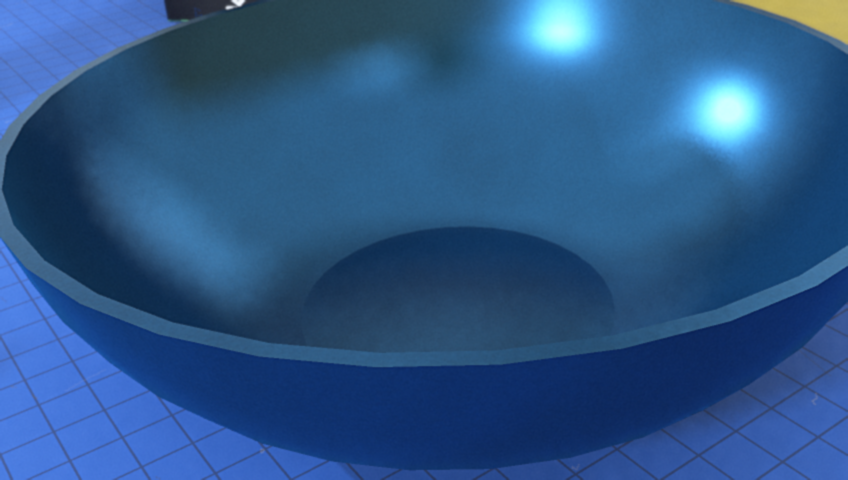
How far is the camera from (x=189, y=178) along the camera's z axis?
246mm

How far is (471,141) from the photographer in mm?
278

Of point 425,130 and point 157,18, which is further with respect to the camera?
point 157,18

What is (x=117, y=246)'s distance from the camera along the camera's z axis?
21.4cm

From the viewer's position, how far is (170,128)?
24.7 cm

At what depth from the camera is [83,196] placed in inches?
8.39

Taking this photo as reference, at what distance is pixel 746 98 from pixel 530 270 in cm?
6.9

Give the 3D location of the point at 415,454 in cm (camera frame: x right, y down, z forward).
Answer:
(-0.1, 3.2, 14.2)

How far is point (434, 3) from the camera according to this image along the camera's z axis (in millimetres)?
280

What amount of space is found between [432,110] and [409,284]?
0.066 metres

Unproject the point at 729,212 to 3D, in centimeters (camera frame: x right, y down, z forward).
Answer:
(7.3, -0.7, 23.0)

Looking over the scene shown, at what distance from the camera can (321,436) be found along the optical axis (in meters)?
0.141

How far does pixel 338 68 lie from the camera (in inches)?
10.95

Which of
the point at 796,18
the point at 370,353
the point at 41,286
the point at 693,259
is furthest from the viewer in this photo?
the point at 796,18

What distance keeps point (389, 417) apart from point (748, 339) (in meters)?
0.052

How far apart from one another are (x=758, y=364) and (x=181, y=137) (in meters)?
0.161

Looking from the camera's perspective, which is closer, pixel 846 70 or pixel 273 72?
pixel 846 70
